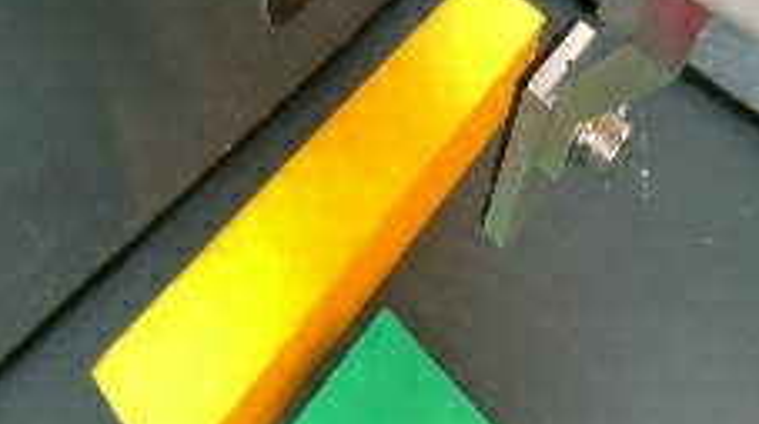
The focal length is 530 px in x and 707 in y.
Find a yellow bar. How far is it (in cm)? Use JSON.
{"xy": [219, 358], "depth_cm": 15.4}
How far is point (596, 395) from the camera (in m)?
0.190
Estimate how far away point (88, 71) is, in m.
0.193
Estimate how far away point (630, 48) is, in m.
0.096
